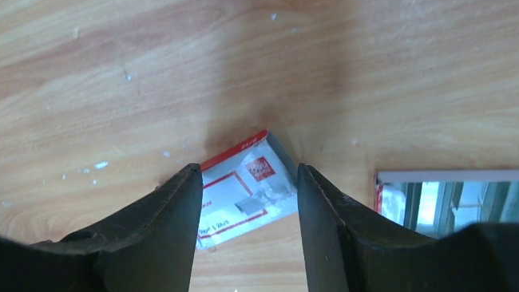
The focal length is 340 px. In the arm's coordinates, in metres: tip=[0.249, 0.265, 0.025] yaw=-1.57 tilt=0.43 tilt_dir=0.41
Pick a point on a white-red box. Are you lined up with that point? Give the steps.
White-red box: pixel (249, 198)
Where the gripper would land: (236, 172)
Error right in the image ≈ 0.005 m
Error up in the image ≈ -0.013 m
Image right, in the arm's axes = (cos(yaw), sin(yaw)) = (cos(-1.57), sin(-1.57)) = (0.001, -1.000)
Image up, in the arm's axes = (-sin(yaw), cos(yaw)) = (1.000, 0.001)
Move = error right * image right + error up * image up = 0.005 * (0.001, -1.000) + (-0.013) * (1.000, 0.001) = (-0.013, -0.005) m
Target = tip + move = (0.249, 0.265) + (-0.013, -0.005) = (0.236, 0.260) m
Distance to move = sqrt((-0.013)^2 + (-0.005)^2) = 0.014 m
Lined up (within 0.02 m)? 0.014 < 0.02, so yes
